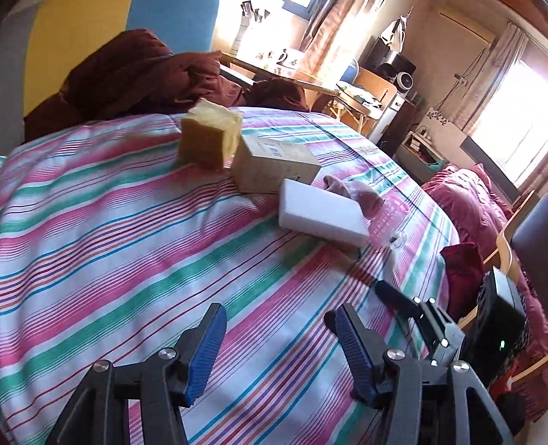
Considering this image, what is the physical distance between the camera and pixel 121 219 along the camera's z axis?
18.9 cm

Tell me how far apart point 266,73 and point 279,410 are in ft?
3.42

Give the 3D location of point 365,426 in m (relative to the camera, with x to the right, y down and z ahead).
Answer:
(0.073, 0.161, 0.125)

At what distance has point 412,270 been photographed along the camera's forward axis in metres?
0.29

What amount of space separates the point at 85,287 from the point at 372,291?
269 mm

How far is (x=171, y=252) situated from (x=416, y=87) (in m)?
3.13

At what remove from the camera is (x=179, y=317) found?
0.15 metres

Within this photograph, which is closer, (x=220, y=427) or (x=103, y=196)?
(x=220, y=427)

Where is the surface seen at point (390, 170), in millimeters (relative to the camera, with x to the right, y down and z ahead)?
(306, -144, 565)

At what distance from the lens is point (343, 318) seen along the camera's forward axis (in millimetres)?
101

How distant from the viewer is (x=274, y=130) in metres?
0.45

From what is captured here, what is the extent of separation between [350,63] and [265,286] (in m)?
1.99

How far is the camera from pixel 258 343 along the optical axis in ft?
0.52

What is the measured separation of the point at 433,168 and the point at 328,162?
2407 millimetres

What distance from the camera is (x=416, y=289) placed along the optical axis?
265 mm

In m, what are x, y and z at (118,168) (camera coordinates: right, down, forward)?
(-0.182, -0.068, 0.231)

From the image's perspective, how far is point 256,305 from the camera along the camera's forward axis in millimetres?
181

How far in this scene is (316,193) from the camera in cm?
25.5

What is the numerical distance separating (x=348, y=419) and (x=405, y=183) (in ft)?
1.83

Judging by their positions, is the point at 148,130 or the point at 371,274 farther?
the point at 148,130

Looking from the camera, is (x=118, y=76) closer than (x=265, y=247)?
No

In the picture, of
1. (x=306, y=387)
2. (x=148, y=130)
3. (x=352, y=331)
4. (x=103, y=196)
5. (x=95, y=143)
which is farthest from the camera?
(x=148, y=130)

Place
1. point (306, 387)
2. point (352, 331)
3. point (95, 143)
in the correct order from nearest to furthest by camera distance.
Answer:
1. point (352, 331)
2. point (306, 387)
3. point (95, 143)
